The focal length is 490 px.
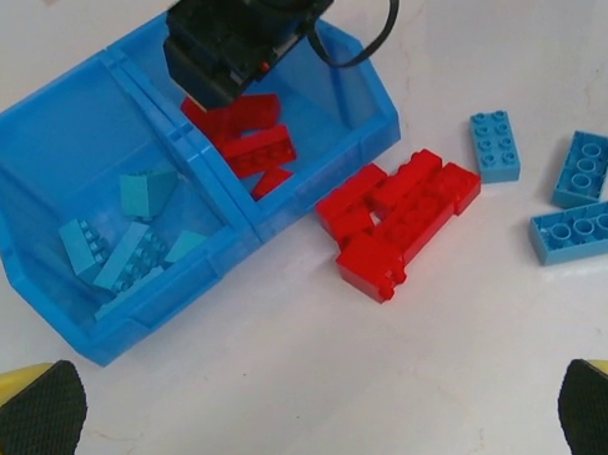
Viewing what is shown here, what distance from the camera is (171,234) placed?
17.77 inches

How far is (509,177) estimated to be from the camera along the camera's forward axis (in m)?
0.40

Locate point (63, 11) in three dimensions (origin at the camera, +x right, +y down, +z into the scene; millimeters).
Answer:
(-282, -253, 563)

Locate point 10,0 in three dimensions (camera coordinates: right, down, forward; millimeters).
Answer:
(-323, -250, 528)

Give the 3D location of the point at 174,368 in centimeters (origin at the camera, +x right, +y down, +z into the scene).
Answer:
(-10.0, 10.9, 38.6)

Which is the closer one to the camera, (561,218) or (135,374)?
(561,218)

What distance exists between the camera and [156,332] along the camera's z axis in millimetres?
408

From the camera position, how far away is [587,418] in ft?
0.28

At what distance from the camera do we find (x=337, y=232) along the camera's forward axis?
38.0 centimetres

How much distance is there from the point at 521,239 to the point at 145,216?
0.32 m

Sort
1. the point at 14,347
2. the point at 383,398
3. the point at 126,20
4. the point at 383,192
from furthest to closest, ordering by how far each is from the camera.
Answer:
the point at 126,20, the point at 14,347, the point at 383,192, the point at 383,398

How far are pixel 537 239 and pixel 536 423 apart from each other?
0.12m

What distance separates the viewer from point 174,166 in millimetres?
492

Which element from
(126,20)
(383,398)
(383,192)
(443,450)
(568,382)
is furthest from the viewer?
(126,20)

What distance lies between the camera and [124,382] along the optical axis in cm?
39.1

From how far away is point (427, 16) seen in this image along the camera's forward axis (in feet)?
1.79

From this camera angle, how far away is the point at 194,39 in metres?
0.29

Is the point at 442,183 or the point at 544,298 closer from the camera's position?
the point at 544,298

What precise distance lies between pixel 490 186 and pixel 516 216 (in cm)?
3.5

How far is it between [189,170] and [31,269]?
129mm

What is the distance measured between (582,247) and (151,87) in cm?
35.4

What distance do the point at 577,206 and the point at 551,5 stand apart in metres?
0.27
